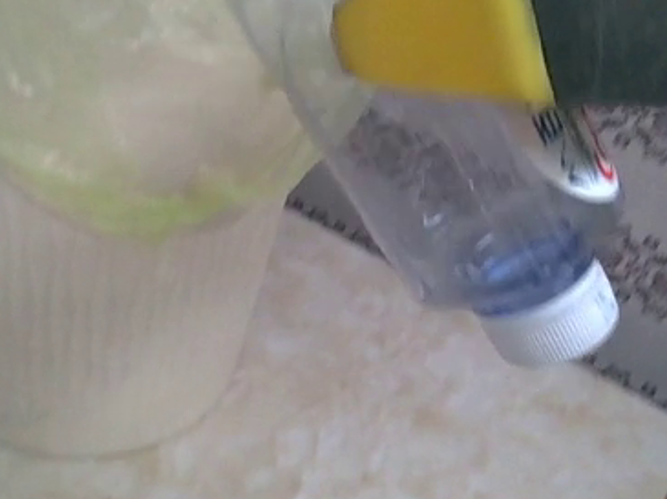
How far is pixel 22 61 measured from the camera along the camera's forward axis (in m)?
0.272

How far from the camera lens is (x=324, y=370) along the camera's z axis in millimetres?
558

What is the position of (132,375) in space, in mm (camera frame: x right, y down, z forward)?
(-114, 71, 401)

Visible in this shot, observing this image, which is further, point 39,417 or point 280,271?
point 280,271

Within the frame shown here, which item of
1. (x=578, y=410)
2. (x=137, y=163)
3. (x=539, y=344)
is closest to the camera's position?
(x=539, y=344)

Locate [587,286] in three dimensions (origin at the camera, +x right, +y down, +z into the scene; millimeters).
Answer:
(58, 8, 168)

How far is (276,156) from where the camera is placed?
1.195 ft

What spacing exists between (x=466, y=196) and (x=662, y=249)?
55.6cm

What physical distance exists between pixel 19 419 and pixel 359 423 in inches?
9.11

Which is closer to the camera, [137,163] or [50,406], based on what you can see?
[137,163]

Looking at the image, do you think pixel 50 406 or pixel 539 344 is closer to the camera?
pixel 539 344

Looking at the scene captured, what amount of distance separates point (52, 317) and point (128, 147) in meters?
0.112

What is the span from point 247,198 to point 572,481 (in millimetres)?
328

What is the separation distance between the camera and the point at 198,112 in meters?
0.311

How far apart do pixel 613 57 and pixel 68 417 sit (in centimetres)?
37.6

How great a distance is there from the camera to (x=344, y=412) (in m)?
0.525

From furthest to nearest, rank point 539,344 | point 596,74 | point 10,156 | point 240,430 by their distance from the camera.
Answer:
point 240,430, point 10,156, point 539,344, point 596,74

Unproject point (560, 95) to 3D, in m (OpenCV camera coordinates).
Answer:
(0.036, -0.024, 0.116)

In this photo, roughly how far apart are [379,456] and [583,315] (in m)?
0.351

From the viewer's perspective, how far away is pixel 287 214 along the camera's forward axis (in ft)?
2.475

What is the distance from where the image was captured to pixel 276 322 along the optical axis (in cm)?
59.5

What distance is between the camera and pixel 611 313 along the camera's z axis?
175 millimetres

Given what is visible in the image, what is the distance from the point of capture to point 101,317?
1.199 ft
